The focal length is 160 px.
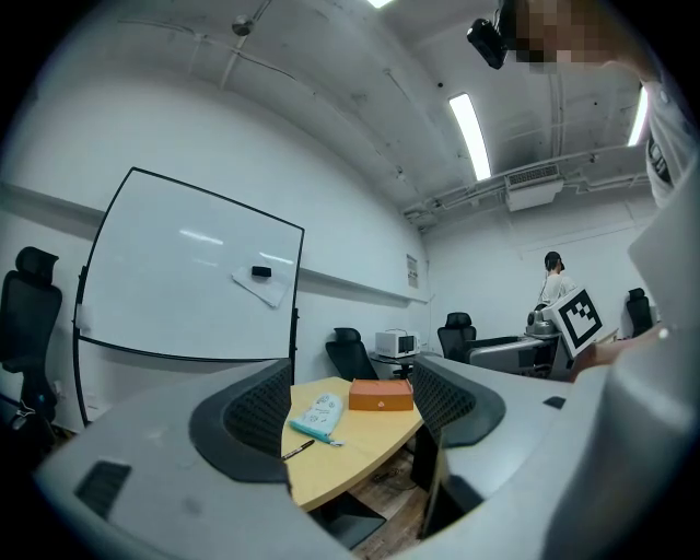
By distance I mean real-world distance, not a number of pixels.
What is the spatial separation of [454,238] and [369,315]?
244.2 cm

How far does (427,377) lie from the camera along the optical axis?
7.1cm

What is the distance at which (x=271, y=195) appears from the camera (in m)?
1.126

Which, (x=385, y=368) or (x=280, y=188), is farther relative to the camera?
(x=385, y=368)

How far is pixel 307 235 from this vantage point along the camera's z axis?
132.7cm

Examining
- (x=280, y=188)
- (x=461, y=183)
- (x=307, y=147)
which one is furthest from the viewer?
(x=461, y=183)

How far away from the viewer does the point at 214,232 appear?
2.319 ft

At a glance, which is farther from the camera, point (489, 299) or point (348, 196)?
point (489, 299)

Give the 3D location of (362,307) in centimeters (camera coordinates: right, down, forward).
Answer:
(12.1, 32.0, 189.1)

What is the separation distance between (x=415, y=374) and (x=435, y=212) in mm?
3486

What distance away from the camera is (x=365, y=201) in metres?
2.047

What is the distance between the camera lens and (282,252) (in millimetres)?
990

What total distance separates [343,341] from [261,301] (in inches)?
34.11

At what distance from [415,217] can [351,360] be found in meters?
2.692

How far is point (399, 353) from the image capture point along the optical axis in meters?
1.503

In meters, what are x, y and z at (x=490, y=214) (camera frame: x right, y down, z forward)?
(2.620, -1.244, 2.466)

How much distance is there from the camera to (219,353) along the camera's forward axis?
25.66 inches
